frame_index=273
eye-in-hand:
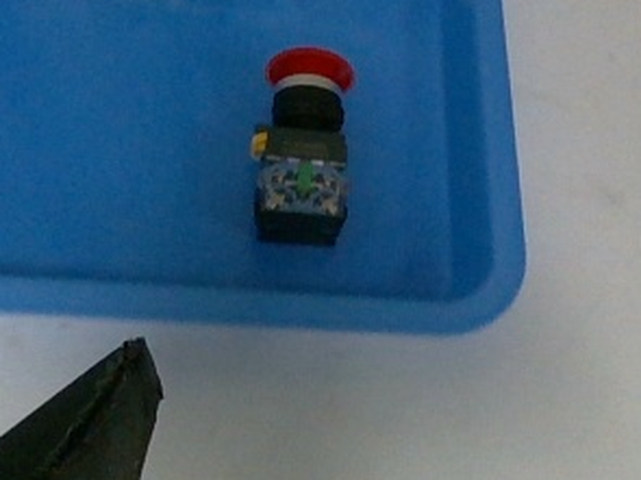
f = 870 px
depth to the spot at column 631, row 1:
451 mm
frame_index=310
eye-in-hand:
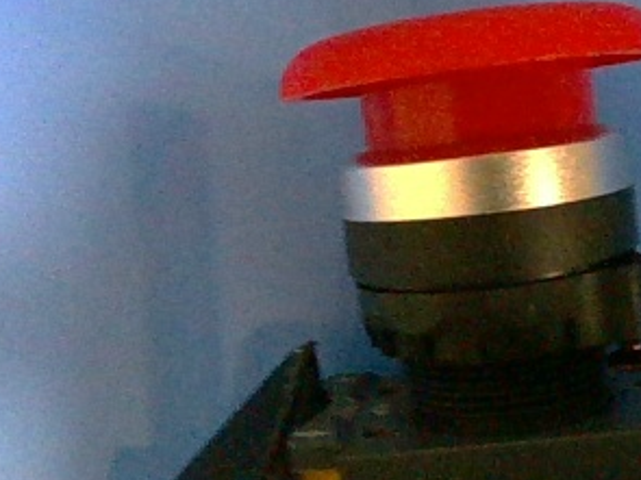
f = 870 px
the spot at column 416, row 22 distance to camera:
75 mm
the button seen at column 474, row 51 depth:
73 mm
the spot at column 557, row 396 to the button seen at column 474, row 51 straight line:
32 mm
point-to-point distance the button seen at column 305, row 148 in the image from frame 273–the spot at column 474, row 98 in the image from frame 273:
84 mm
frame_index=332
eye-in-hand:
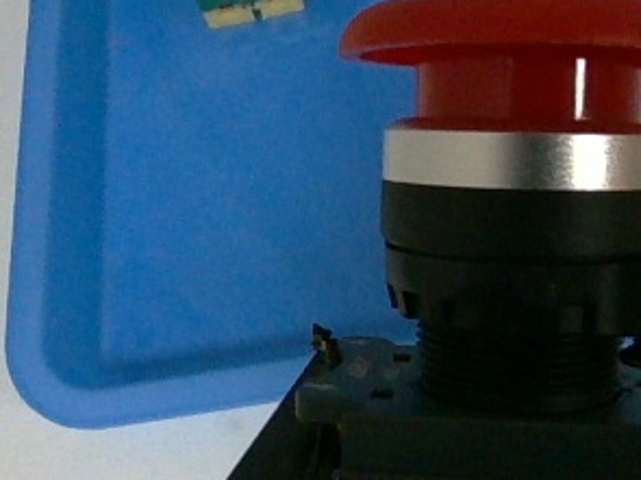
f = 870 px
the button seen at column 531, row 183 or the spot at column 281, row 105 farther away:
The spot at column 281, row 105
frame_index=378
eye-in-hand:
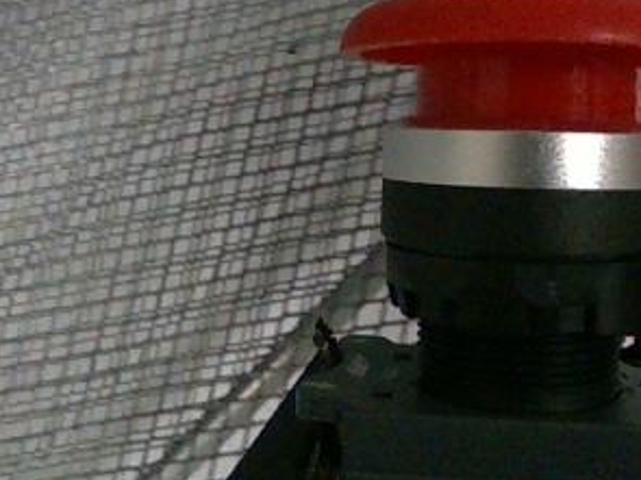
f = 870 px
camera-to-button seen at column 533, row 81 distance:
77 mm
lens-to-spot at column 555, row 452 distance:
76 mm
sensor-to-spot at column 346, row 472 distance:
80 mm
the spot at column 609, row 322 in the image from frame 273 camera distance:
366 mm
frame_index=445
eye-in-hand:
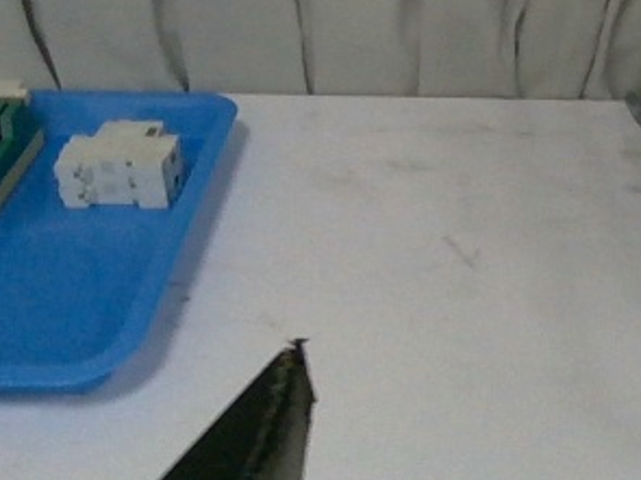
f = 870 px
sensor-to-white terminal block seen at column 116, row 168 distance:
603 mm
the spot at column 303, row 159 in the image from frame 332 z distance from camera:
362 mm
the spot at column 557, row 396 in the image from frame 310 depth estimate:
77 mm
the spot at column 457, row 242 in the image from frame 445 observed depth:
575 mm
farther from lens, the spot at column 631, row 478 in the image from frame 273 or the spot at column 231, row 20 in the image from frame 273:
The spot at column 231, row 20 in the image from frame 273
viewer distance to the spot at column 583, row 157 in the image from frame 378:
75 mm
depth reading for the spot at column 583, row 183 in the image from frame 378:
75 mm
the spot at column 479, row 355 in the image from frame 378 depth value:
80 mm
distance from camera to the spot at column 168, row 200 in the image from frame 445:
617 mm
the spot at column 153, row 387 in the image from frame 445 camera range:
479 mm
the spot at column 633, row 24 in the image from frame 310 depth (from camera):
74 mm
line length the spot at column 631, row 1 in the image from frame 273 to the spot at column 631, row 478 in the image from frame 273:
256 mm
